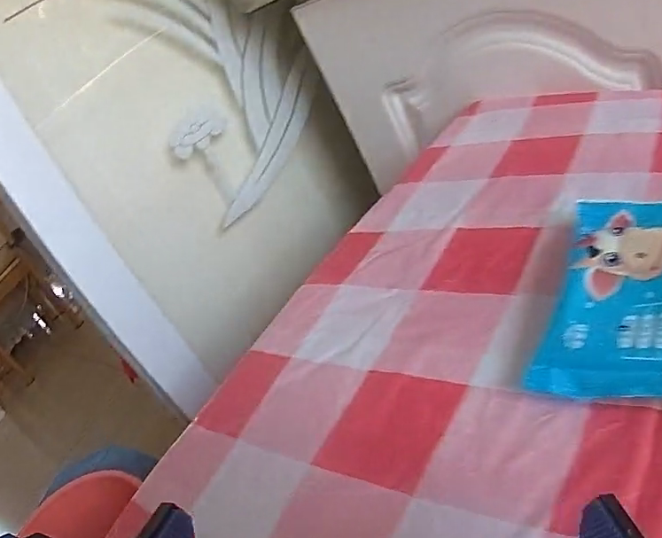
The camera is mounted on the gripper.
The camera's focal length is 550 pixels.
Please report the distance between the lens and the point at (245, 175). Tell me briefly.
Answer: The point at (245, 175) lies at roughly 62.0 cm from the camera.
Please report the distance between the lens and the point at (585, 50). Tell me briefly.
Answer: The point at (585, 50) lies at roughly 38.8 cm from the camera.
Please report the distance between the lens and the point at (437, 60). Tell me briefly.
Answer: The point at (437, 60) lies at roughly 48.0 cm from the camera.
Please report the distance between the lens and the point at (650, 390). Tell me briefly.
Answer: The point at (650, 390) lies at roughly 16.7 cm from the camera.
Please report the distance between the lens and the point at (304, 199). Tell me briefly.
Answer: The point at (304, 199) lies at roughly 68.3 cm from the camera.
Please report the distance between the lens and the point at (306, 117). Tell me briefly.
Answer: The point at (306, 117) lies at roughly 66.3 cm from the camera.
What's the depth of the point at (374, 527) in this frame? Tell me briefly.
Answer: The point at (374, 527) appears at a camera distance of 19.2 cm.
